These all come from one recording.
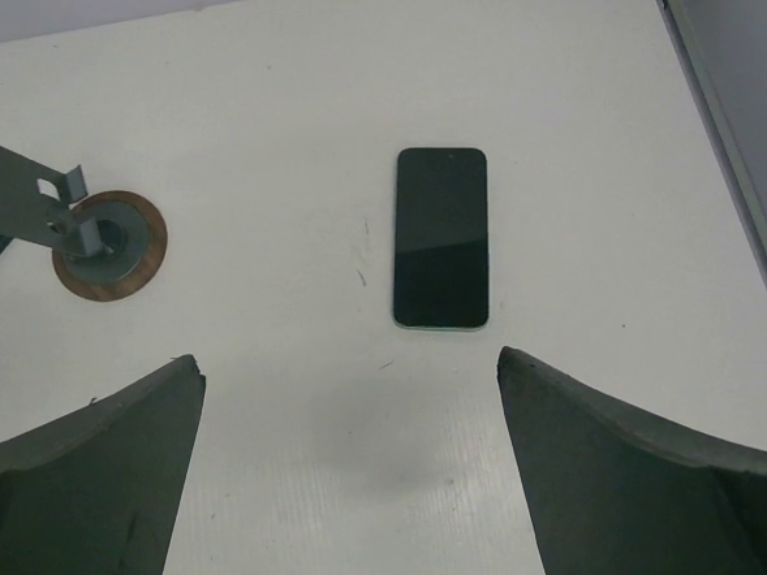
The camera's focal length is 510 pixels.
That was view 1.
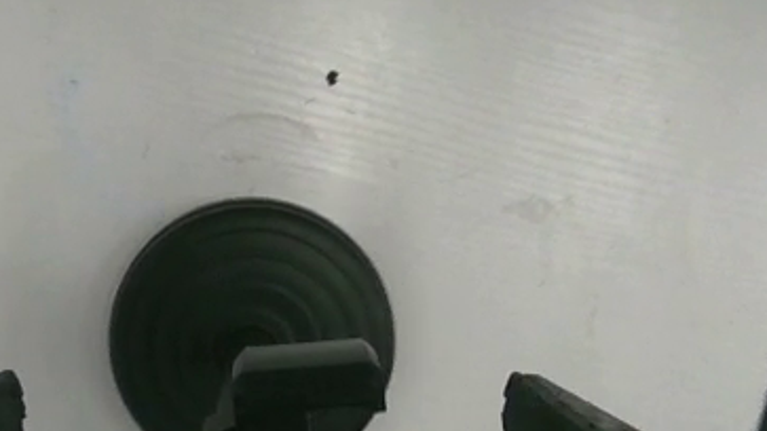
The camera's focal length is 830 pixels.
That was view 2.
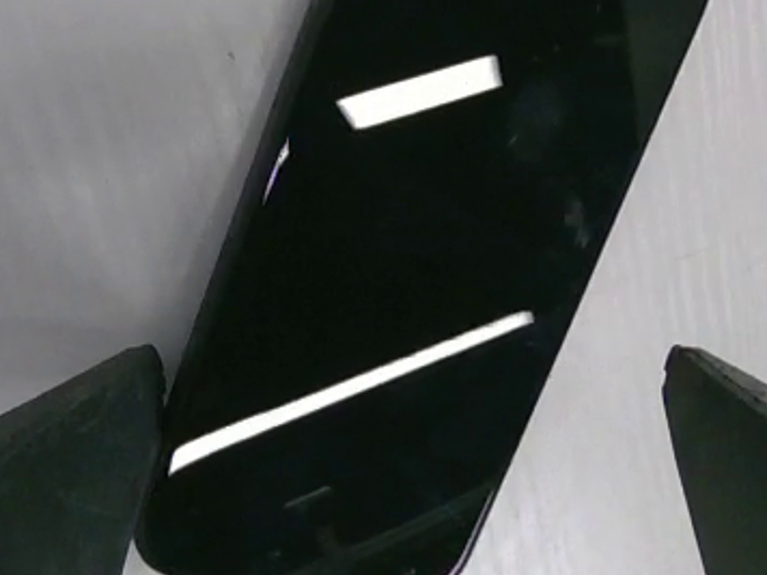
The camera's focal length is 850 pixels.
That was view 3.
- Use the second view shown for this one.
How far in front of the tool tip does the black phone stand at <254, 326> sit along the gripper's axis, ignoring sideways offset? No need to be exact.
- roughly 11 centimeters
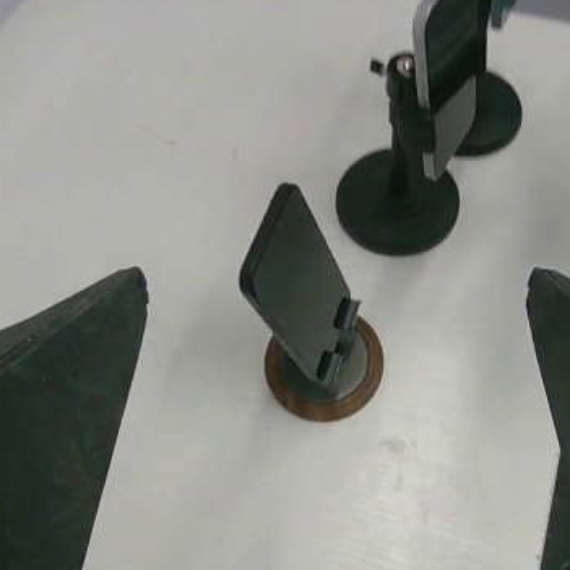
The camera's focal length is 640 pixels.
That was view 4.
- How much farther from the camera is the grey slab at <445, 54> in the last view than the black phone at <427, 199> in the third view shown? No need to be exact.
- 24 centimeters
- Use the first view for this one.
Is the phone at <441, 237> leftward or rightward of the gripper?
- right
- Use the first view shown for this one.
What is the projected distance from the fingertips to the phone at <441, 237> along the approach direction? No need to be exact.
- roughly 20 centimeters
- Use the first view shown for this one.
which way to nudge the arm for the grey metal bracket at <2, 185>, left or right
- left
